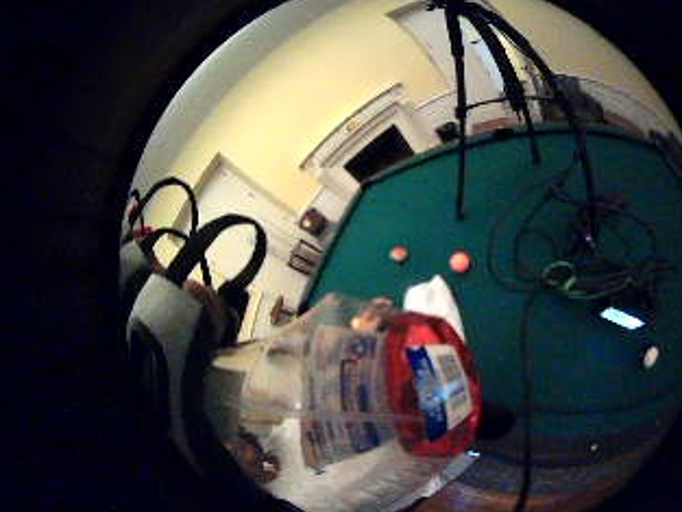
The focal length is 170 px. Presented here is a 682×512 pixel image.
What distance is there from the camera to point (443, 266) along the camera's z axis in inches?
16.96

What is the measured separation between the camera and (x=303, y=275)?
3.558 meters

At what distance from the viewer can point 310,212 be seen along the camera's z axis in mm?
3380

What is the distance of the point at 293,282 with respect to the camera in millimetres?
3439

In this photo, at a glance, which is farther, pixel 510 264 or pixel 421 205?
pixel 421 205

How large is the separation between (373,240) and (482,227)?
524 millimetres

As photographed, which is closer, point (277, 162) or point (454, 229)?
point (454, 229)

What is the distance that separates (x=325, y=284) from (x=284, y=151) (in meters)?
2.687

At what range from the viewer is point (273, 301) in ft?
10.428

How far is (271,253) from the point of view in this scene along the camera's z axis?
335.4 centimetres

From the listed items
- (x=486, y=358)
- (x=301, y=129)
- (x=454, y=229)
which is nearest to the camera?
(x=486, y=358)

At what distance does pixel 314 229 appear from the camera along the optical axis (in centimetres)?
343.7

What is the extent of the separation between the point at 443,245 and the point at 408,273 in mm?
155

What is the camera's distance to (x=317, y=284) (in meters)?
1.171

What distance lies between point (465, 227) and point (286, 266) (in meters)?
3.407

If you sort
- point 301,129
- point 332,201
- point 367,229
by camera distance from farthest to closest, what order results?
point 332,201 → point 301,129 → point 367,229

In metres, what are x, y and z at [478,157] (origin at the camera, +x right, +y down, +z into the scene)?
(0.552, -0.440, 0.473)

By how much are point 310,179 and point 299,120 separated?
107.9cm

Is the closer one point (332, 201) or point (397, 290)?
point (397, 290)

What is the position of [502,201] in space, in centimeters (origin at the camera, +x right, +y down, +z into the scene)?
(47.2, -17.7, 32.8)

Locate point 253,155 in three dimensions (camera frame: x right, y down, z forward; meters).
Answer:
(-1.662, -1.757, 2.570)

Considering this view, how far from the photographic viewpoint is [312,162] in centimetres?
269.5

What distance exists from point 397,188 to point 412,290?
732 millimetres
